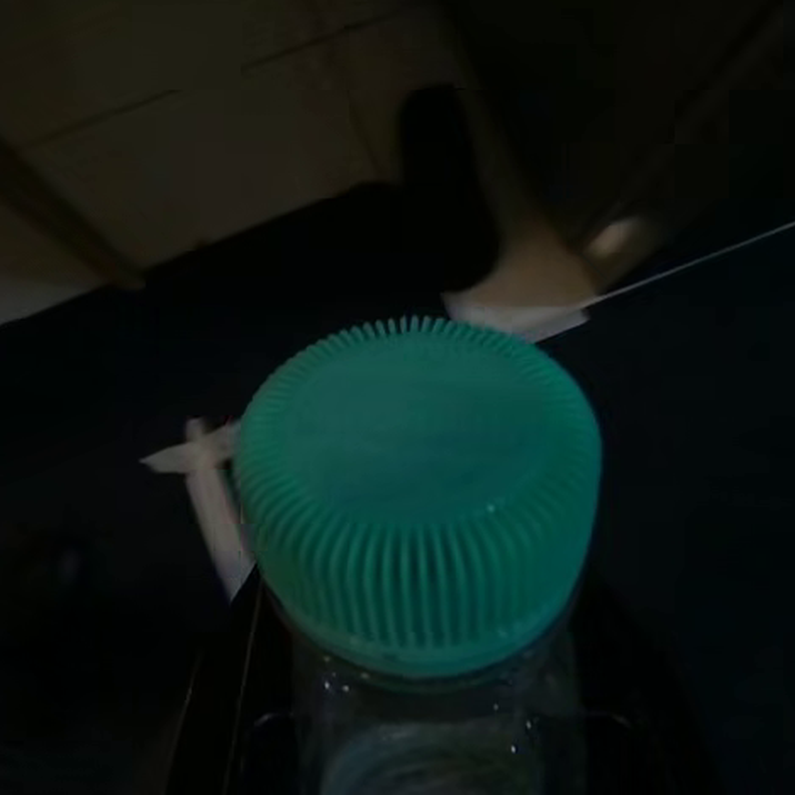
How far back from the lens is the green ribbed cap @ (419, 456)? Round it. 7 cm
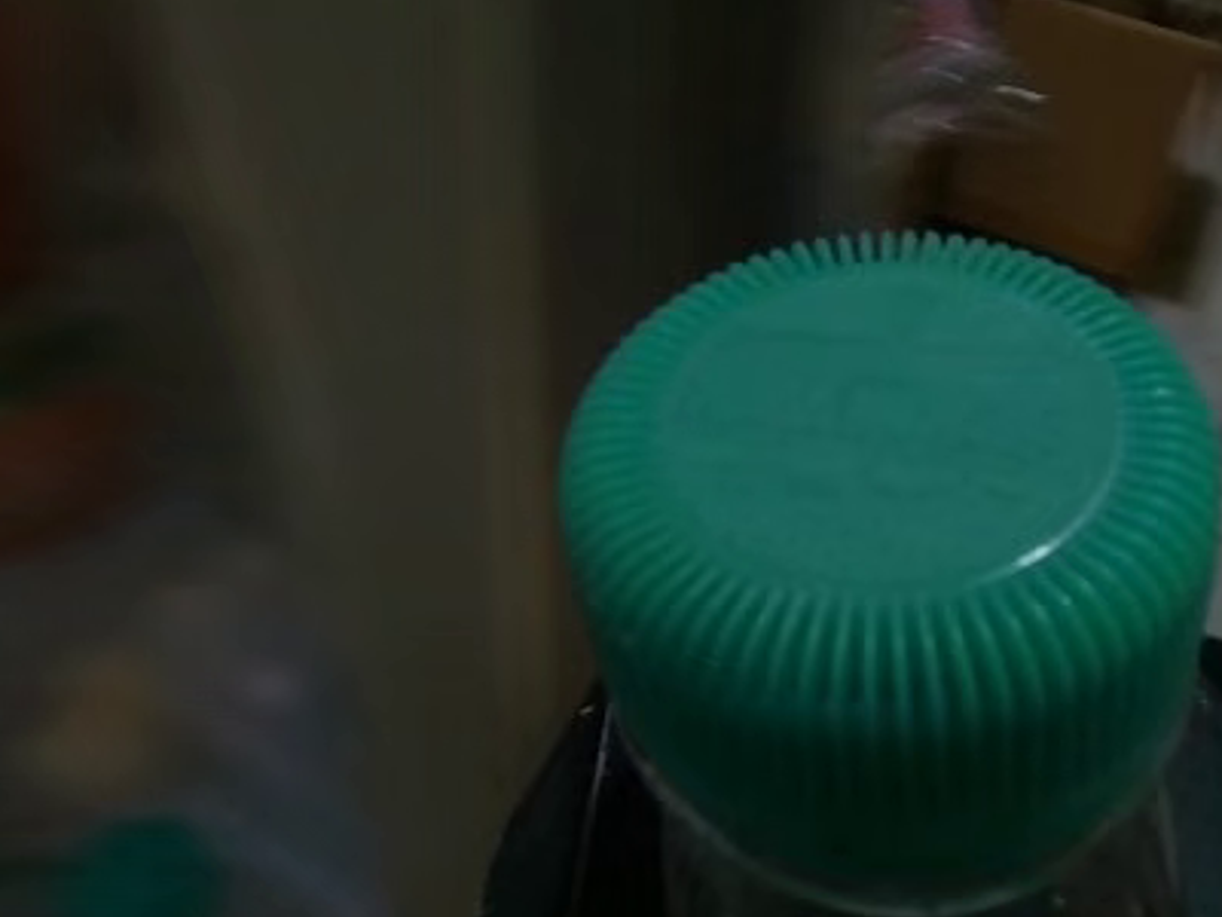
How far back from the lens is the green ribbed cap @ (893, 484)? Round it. 6 cm
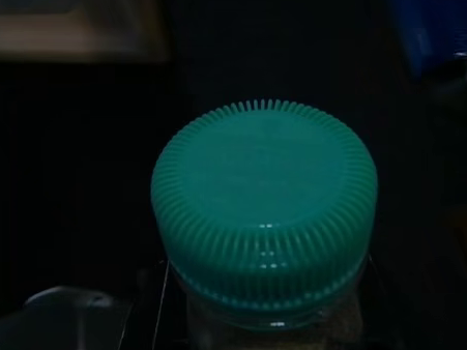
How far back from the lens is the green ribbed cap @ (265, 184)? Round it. 6 cm
